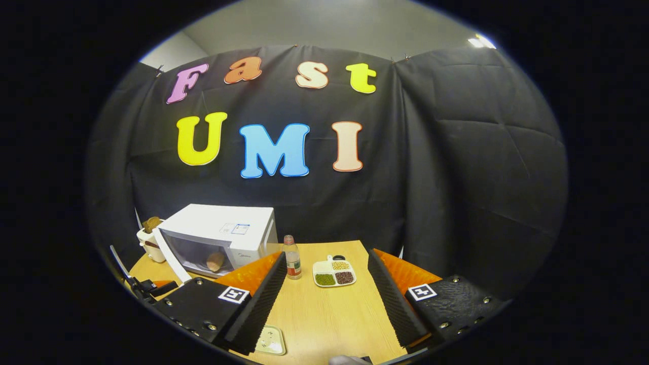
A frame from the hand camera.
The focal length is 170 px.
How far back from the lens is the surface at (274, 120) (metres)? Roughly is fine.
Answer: Approximately 0.72 m
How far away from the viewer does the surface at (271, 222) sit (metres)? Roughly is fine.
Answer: Approximately 0.56 m
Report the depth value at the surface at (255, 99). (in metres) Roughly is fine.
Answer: Approximately 0.67 m
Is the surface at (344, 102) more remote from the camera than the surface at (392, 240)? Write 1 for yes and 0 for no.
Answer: 0
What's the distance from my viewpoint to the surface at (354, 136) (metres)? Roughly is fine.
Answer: Approximately 0.82 m
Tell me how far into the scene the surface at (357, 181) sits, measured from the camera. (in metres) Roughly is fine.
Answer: Approximately 0.86 m
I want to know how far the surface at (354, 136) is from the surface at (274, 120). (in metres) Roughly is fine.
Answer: Approximately 0.43 m
